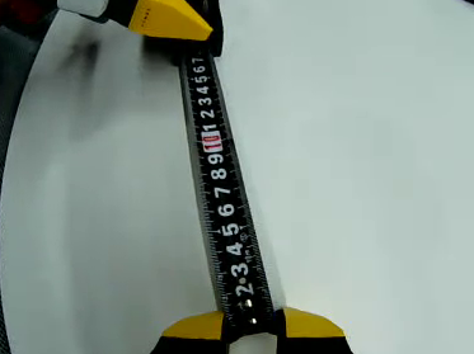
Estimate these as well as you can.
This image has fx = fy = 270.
**I'm about to grab the tape measure near (231,246). How wide is it?**
About 2.2cm

